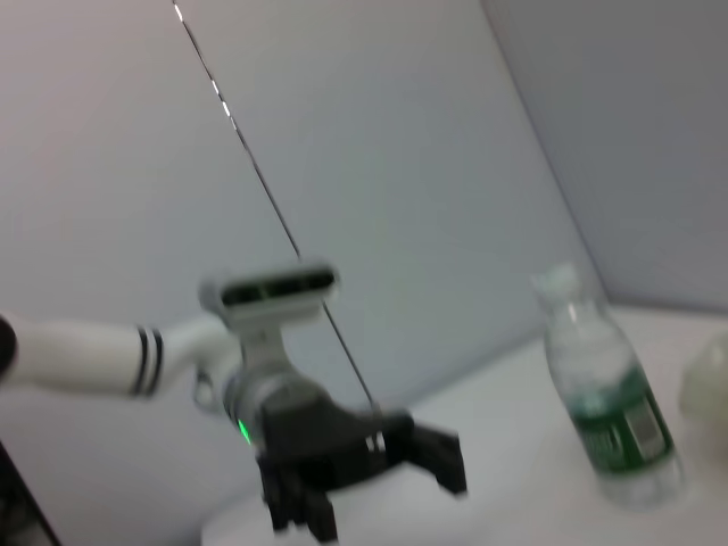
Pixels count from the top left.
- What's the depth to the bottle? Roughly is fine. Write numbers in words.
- eighteen inches
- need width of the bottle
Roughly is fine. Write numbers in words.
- two inches
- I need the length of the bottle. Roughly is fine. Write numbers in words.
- seven inches
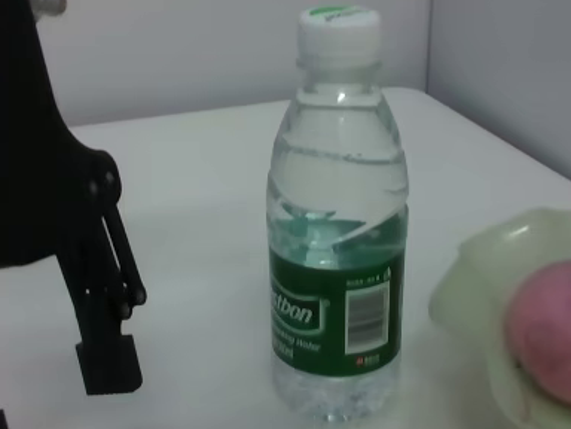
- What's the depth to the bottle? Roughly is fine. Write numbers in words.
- fourteen inches
